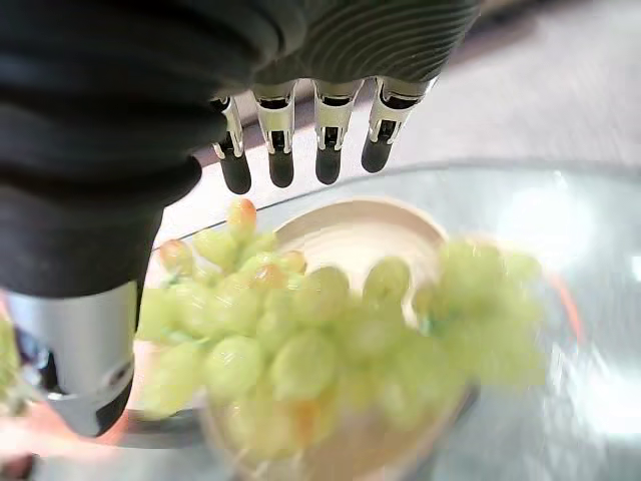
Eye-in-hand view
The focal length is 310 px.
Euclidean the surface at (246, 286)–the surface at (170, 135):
8.4 cm.
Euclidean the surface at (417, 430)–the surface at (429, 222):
12.5 cm.
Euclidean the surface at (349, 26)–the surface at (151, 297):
12.4 cm.
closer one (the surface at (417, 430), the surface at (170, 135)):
The surface at (170, 135).
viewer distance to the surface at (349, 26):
7.5 cm.
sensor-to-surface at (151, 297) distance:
13.9 cm.
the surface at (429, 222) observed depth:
21.1 cm.
